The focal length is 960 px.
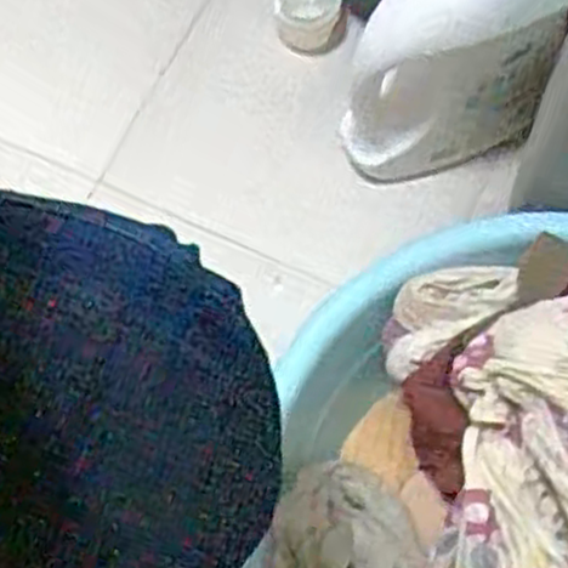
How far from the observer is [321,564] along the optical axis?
0.551m

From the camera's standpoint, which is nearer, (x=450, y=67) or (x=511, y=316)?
(x=511, y=316)

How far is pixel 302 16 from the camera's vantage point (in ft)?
2.890

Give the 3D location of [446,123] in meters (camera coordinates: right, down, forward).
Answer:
(0.129, -0.128, 0.763)

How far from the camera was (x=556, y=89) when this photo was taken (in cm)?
76.2

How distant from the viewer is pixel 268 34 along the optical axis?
0.899m

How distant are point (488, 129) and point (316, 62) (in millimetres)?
175

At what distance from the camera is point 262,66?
91.5 centimetres

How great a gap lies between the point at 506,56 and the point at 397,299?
8.03 inches

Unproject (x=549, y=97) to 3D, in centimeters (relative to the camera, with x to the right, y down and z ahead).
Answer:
(21.7, -15.2, 77.8)

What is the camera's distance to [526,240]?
0.634 metres

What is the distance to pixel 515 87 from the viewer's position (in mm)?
745

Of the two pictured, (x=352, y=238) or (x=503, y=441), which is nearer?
(x=503, y=441)

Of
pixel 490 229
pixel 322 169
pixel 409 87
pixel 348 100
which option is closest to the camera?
pixel 490 229

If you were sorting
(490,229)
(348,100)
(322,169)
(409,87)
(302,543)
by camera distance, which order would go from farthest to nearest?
(322,169) > (348,100) > (409,87) > (490,229) > (302,543)

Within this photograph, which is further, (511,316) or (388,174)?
(388,174)

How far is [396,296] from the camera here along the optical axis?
63.8 cm

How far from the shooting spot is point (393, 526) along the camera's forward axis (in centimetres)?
57.4

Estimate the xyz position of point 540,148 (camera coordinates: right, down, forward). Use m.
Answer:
(0.212, -0.112, 0.785)

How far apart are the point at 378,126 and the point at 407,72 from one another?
0.081m

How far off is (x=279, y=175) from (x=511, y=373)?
443 mm

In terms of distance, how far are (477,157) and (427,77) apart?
150mm

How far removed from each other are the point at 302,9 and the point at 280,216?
0.201m
